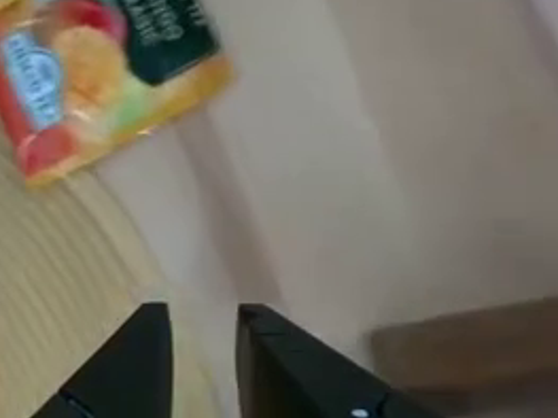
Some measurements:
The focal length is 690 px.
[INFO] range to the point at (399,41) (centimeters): 21.2
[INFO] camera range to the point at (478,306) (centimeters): 21.2
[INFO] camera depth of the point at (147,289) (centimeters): 22.0
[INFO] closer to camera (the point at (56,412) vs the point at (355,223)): point at (56,412)
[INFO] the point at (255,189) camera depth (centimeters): 21.7
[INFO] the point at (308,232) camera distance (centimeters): 21.6
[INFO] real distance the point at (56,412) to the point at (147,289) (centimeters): 15.3
